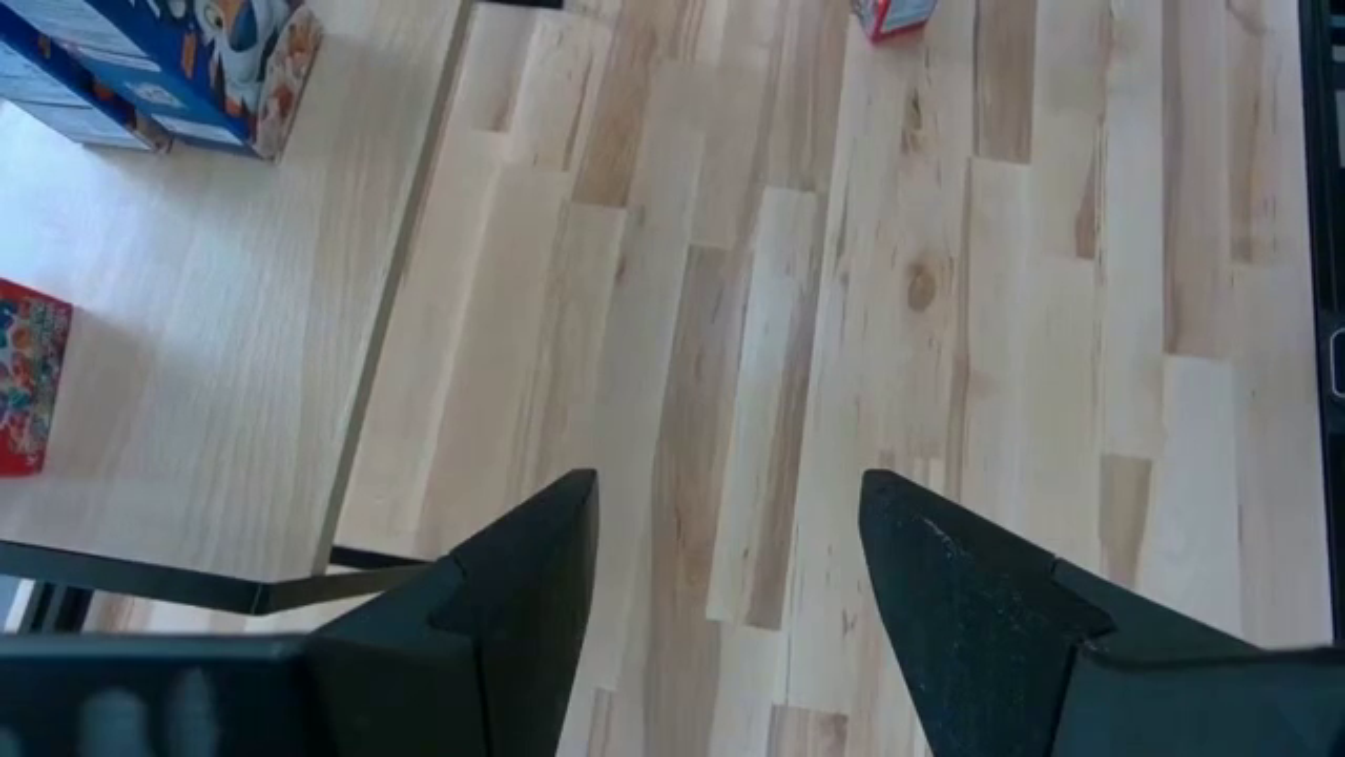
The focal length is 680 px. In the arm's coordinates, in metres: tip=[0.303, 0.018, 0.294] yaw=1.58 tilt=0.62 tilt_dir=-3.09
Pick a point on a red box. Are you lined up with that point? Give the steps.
Red box: at (34, 314)
Going straight down, the gripper lands at: (713, 554)
Error right in the picture: about -0.272 m
Error up in the picture: about 0.089 m
Picture right, in the arm's axes = (cos(yaw), sin(yaw)) = (cos(1.58), sin(1.58)) = (-0.009, 1.000)
Picture up, in the arm's axes = (-sin(yaw), cos(yaw)) = (-1.000, -0.009)
Move = error right * picture right + error up * picture up = -0.272 * (-0.009, 1.000) + 0.089 * (-1.000, -0.009) = (-0.087, -0.273) m
Goal = tip + move = (0.303, 0.018) + (-0.087, -0.273) = (0.216, -0.255) m
Distance to move = sqrt((-0.087)^2 + (-0.273)^2) = 0.287 m
Lined up (within 0.02 m)? 0.287 >= 0.02, so no
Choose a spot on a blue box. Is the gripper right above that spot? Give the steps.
Blue box: at (207, 59)
Going straight down, the gripper lands at: (713, 554)
Error right in the picture: about -0.189 m
Error up in the picture: about 0.174 m
Picture right, in the arm's axes = (cos(yaw), sin(yaw)) = (cos(1.58), sin(1.58)) = (-0.009, 1.000)
Picture up, in the arm's axes = (-sin(yaw), cos(yaw)) = (-1.000, -0.009)
Move = error right * picture right + error up * picture up = -0.189 * (-0.009, 1.000) + 0.174 * (-1.000, -0.009) = (-0.172, -0.191) m
Goal = tip + move = (0.303, 0.018) + (-0.172, -0.191) = (0.131, -0.173) m
Distance to move = sqrt((-0.172)^2 + (-0.191)^2) = 0.257 m
Lined up (within 0.02 m)? 0.257 >= 0.02, so no
